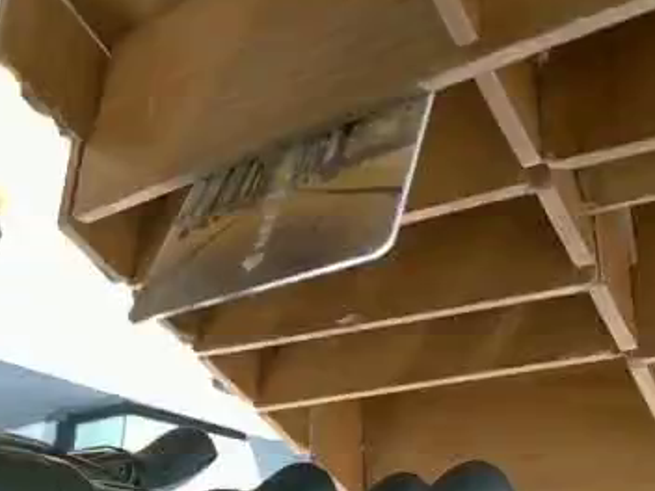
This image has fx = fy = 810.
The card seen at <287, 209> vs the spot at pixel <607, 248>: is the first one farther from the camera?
no
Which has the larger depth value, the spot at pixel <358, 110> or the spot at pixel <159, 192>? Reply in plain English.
The spot at pixel <159, 192> is the more distant one.
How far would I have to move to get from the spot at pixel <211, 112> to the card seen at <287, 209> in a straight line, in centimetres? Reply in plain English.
approx 4.3 cm
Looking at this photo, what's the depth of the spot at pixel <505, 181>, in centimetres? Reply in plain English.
Its depth is about 15.2 cm.
